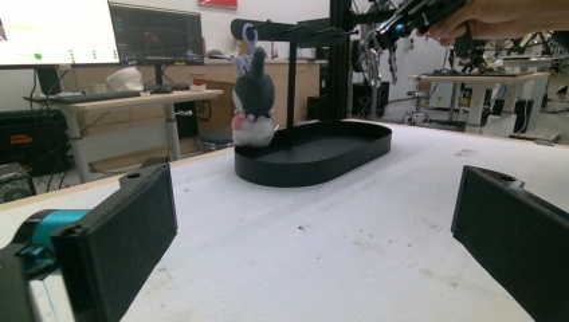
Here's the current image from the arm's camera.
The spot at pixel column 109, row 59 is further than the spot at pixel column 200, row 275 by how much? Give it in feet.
Around 4.4 feet
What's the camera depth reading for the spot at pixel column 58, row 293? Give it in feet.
Around 0.6 feet
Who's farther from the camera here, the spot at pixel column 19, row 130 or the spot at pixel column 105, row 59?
The spot at pixel column 19, row 130
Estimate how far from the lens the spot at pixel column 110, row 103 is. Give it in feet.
Around 4.2 feet
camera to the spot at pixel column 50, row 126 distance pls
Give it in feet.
Around 6.9 feet
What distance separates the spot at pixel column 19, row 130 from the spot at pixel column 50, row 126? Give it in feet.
Around 0.7 feet
